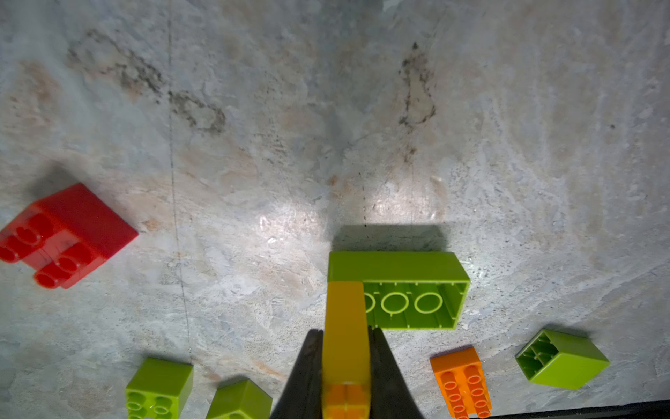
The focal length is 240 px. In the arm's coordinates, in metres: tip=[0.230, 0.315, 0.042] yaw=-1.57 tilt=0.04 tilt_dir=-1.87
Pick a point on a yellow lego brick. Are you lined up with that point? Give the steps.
Yellow lego brick: at (345, 362)
Where the gripper would land: (339, 268)
Offset right in the picture ≈ 0.000 m
Offset up in the picture ≈ 0.017 m (measured parallel to the ground, though from here the point appears below the landing spot)
Picture right, in the arm's axes = (cos(yaw), sin(yaw)) = (cos(-1.57), sin(-1.57)) = (0.001, -1.000)
Picture up, in the arm's axes = (-sin(yaw), cos(yaw)) = (1.000, 0.001)
Move = offset right * picture right + offset up * picture up = 0.000 * (0.001, -1.000) + 0.017 * (1.000, 0.001) = (0.017, 0.000) m
New position = tip + move = (0.230, 0.315) + (0.017, 0.000) = (0.247, 0.315) m
Length of the move = sqrt(0.017^2 + 0.000^2) = 0.017 m
Lined up (within 0.02 m)? 0.017 < 0.02, so yes
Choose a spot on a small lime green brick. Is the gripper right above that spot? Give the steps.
Small lime green brick: at (240, 400)
Where the gripper would land: (339, 268)
Offset right in the picture ≈ -0.070 m
Offset up in the picture ≈ -0.101 m
Picture right, in the arm's axes = (cos(yaw), sin(yaw)) = (cos(-1.57), sin(-1.57)) = (0.001, -1.000)
Picture up, in the arm's axes = (-sin(yaw), cos(yaw)) = (1.000, 0.001)
Move = offset right * picture right + offset up * picture up = -0.070 * (0.001, -1.000) + (-0.101) * (1.000, 0.001) = (-0.101, 0.070) m
New position = tip + move = (0.230, 0.315) + (-0.101, 0.070) = (0.129, 0.385) m
Length of the move = sqrt((-0.101)^2 + 0.070^2) = 0.123 m
Lined up (within 0.02 m)? 0.123 >= 0.02, so no
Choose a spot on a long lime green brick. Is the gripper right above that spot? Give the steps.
Long lime green brick: at (415, 284)
Where the gripper would land: (339, 268)
Offset right in the picture ≈ 0.036 m
Offset up in the picture ≈ 0.007 m (measured parallel to the ground, though from here the point appears below the landing spot)
Picture right, in the arm's axes = (cos(yaw), sin(yaw)) = (cos(-1.57), sin(-1.57)) = (0.001, -1.000)
Picture up, in the arm's axes = (-sin(yaw), cos(yaw)) = (1.000, 0.001)
Move = offset right * picture right + offset up * picture up = 0.036 * (0.001, -1.000) + 0.007 * (1.000, 0.001) = (0.007, -0.036) m
New position = tip + move = (0.230, 0.315) + (0.007, -0.036) = (0.237, 0.279) m
Length of the move = sqrt(0.007^2 + (-0.036)^2) = 0.037 m
Lined up (within 0.02 m)? 0.037 >= 0.02, so no
